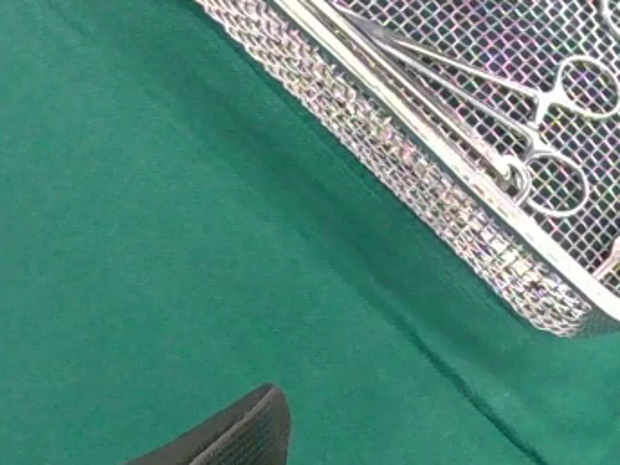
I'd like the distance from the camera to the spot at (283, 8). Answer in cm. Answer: 24.4 cm.
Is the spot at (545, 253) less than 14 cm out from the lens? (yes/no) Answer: No.
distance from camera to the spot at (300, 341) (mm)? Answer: 280 mm.
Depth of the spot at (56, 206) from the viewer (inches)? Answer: 11.4 in.
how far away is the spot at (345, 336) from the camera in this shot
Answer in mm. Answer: 282 mm.
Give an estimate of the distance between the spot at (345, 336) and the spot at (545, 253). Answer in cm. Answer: 8.7 cm.
